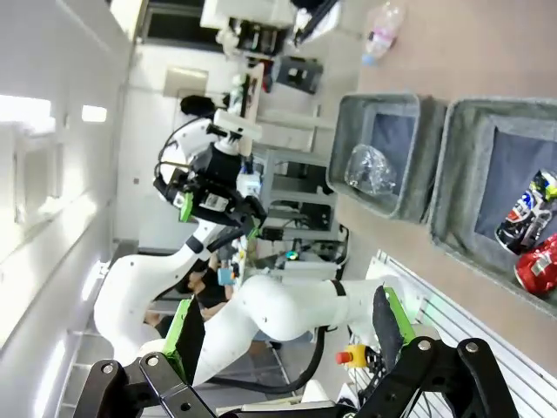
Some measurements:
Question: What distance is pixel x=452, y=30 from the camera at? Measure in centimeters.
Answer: 45.0 centimeters

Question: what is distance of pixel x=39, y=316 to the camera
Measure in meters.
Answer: 2.306 meters

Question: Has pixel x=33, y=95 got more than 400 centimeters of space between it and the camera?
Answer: No

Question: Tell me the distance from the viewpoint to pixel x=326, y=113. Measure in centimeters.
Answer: 281.8 centimeters

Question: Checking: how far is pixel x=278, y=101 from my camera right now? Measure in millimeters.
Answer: 3946 millimeters

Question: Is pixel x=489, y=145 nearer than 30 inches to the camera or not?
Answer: Yes

